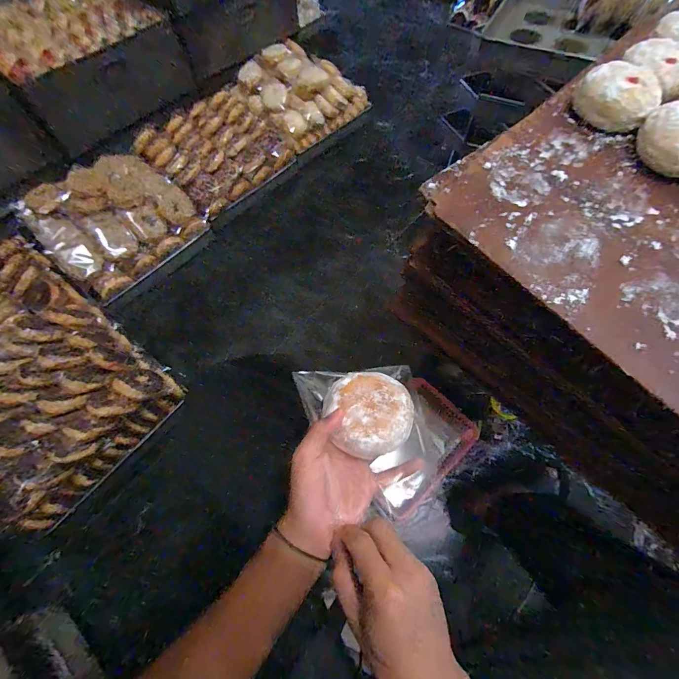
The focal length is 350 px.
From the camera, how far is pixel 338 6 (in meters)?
1.664

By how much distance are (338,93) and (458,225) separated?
118.8 cm

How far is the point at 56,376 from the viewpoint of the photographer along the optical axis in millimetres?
784

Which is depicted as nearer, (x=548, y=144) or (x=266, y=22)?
(x=548, y=144)

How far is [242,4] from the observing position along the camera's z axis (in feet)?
3.655

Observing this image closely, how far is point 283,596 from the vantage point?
0.977 feet

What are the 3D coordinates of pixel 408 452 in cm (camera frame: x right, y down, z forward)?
(16.1, 26.3, 80.1)

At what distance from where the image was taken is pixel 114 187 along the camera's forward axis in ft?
3.322

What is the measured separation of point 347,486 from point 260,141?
1.210m

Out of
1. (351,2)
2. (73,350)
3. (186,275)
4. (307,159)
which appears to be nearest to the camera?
(73,350)

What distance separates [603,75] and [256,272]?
3.374ft

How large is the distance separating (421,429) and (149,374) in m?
0.653

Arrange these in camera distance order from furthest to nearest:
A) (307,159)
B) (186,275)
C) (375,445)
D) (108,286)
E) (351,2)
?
1. (351,2)
2. (307,159)
3. (186,275)
4. (108,286)
5. (375,445)

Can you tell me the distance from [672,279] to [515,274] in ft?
0.501

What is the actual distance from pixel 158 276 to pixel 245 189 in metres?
0.401

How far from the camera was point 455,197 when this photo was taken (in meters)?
0.387

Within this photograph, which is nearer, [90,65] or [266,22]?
[90,65]

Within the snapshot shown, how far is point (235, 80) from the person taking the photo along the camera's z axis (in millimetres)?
1236

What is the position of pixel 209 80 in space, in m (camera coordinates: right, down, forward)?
(-0.455, -0.907, 1.208)

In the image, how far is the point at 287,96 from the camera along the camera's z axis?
3.951 feet

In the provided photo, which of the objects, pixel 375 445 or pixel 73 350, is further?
pixel 73 350

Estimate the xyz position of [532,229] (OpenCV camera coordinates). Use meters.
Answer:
(0.203, -0.116, 0.365)

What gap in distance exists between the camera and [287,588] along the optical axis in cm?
29.9
